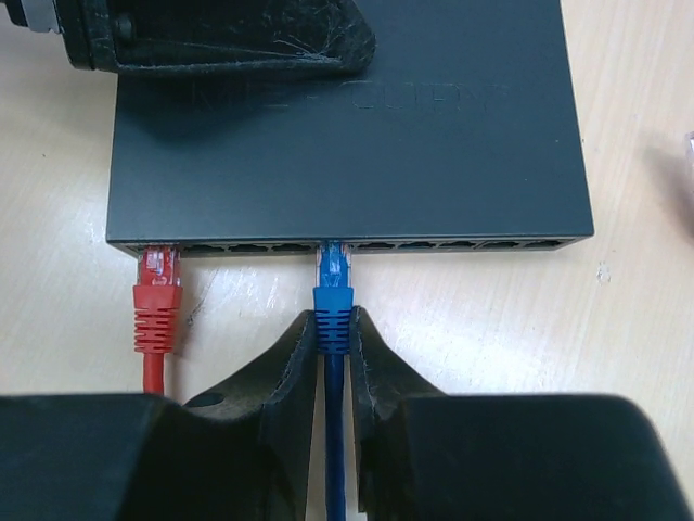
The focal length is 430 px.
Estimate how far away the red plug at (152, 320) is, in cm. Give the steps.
True span ≈ 1.2 cm
Edges: (136, 320), (177, 320)
Span in pixels = 177 - 136 = 41 px
Depth = focal length × true span / span in pixels = 430 × 1.2 / 41 = 12.6 cm
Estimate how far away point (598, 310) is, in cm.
16.4
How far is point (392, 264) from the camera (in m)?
0.16
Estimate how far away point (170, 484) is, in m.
0.04
